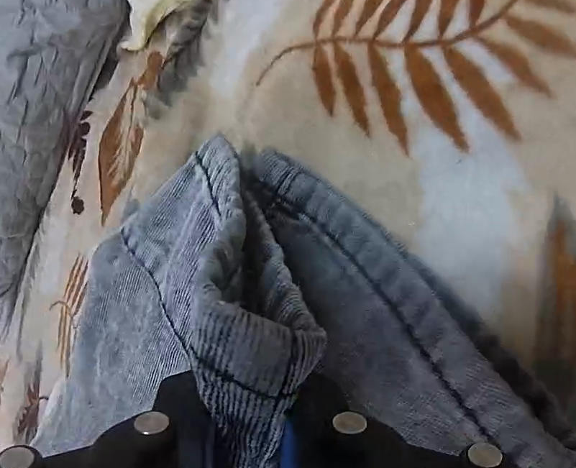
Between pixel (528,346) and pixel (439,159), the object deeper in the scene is pixel (439,159).
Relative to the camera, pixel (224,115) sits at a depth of 27 cm.
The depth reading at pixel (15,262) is 53 cm.
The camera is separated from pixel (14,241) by 52 cm.
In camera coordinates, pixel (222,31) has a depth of 31 cm.
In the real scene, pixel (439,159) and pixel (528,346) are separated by 7 cm, point to point.
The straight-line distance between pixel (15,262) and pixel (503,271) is 60 cm.
